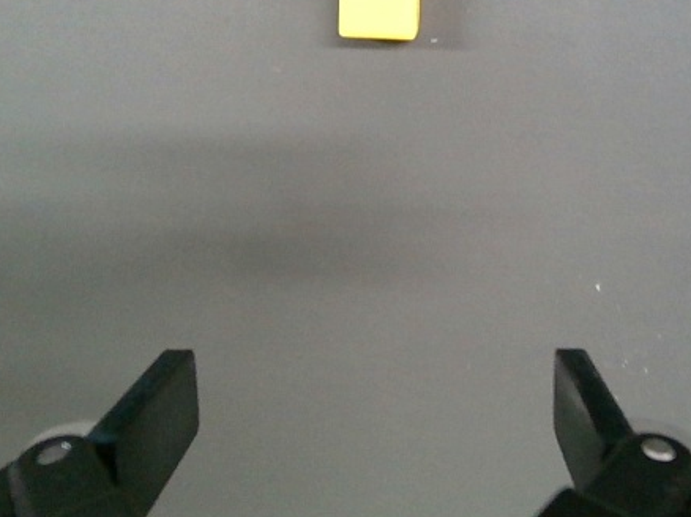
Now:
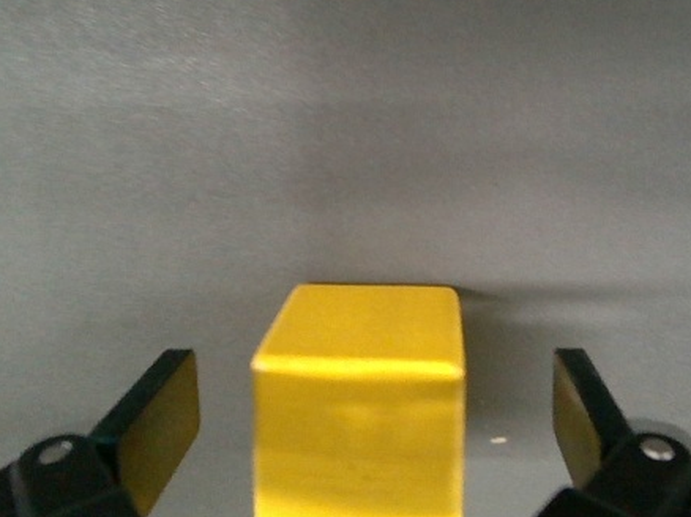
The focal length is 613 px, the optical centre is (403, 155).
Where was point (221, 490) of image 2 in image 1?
[308, 63]
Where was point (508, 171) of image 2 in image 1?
out of view
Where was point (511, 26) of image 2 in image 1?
out of view
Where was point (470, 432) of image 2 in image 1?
[418, 34]
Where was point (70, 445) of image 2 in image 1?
on the gripper
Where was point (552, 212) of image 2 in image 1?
out of view
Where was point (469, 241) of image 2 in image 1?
out of view
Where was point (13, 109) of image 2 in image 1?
out of view
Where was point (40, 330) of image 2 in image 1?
out of view
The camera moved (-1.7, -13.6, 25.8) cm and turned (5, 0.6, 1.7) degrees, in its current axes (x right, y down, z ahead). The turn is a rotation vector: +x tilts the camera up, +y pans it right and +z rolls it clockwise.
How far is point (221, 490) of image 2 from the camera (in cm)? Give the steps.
Same point in image 1: (308, 63)
Lens distortion: small
Corrected for the turn = (308, 63) rotated by (-5, -0.6, -1.7) degrees = (300, 120)
Shift in y = 120 - 490 = -370 px
Pixels from centre = 120 - 155 = -35 px
Depth = (focal length * move down - pixels from centre * move ahead) / shift = (613 * (-13.6) - (-35) * 25.8) / (-370) = (-8336.8 - (-903)) / (-370) = -7433.8 / (-370) = 20.1 cm
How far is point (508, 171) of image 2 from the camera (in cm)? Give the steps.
Same point in image 1: out of view, so can't triangulate
Estimated depth: about 17.8 cm
